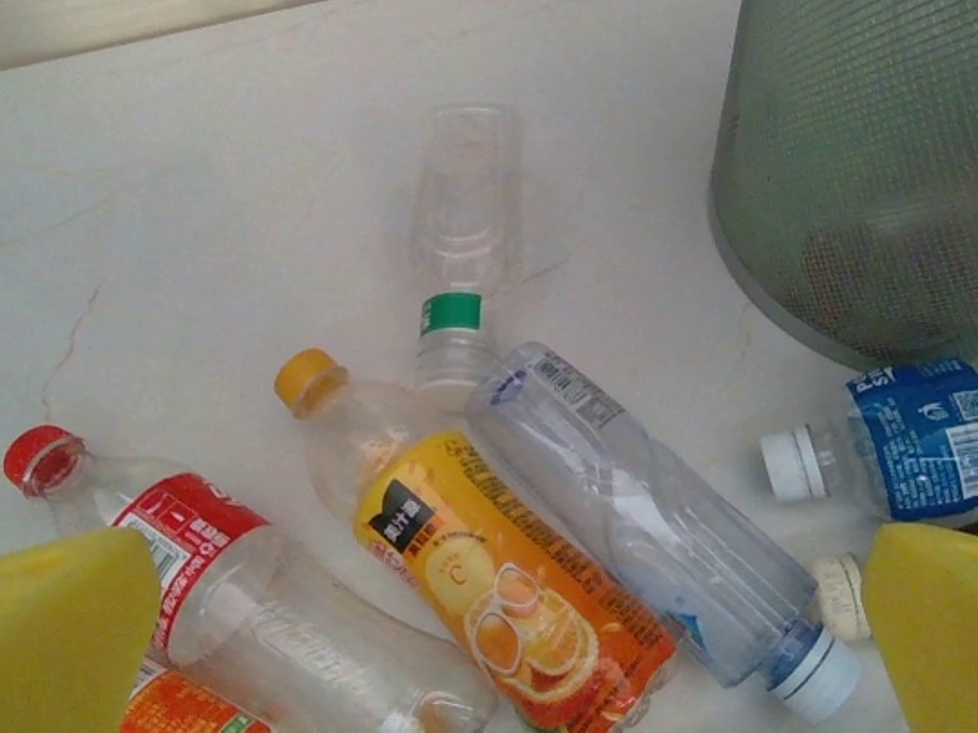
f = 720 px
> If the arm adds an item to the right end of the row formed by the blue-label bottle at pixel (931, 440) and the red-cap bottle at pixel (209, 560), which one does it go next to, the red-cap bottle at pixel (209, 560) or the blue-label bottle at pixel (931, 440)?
the blue-label bottle
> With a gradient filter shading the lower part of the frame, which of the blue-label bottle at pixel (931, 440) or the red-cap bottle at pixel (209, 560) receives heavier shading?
the red-cap bottle
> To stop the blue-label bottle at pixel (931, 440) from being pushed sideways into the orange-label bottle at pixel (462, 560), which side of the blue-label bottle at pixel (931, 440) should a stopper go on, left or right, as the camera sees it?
left
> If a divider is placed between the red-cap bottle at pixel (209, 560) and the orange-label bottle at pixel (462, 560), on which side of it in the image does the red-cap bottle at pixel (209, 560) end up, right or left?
left
